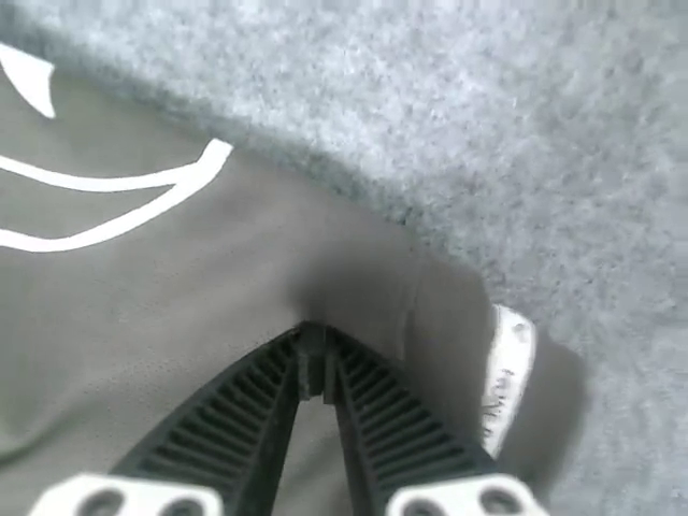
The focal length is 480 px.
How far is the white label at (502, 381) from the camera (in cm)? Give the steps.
True size ≈ 1.2 cm
Endpoints: (485, 379), (525, 384)
Size in pixels = √((525 − 485)² + (384 − 379)²) = 40 px
Distance from the camera = focal length × true size / size in pixels = 480 × 1.2 / 40 = 14.4 cm
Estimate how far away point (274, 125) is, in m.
0.120
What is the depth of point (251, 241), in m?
0.126
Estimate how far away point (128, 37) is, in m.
0.112
